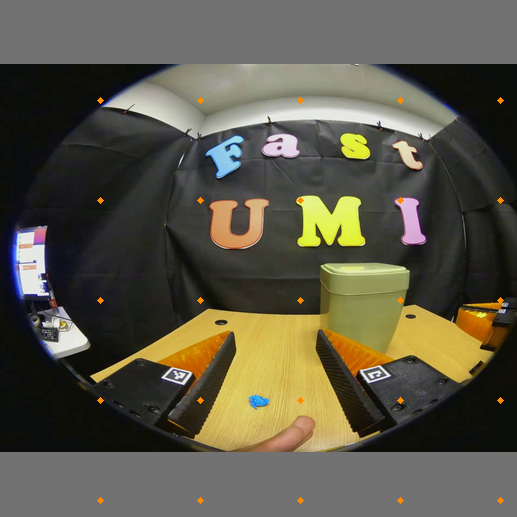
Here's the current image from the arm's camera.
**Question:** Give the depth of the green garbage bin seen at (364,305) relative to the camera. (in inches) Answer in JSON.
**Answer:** {"value_in": 10.3}

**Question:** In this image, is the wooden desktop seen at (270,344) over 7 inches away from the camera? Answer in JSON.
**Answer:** {"value": true}

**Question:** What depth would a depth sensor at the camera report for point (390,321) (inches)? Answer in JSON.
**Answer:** {"value_in": 9.7}

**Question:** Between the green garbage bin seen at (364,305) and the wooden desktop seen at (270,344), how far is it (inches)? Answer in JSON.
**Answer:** {"value_in": 12.5}

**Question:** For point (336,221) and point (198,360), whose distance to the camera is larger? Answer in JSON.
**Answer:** {"value": "point (336,221)"}

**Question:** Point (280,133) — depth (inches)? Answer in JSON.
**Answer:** {"value_in": 30.8}

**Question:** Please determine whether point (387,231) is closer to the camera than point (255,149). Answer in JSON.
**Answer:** {"value": true}

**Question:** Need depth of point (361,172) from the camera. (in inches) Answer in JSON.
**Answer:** {"value_in": 28.1}

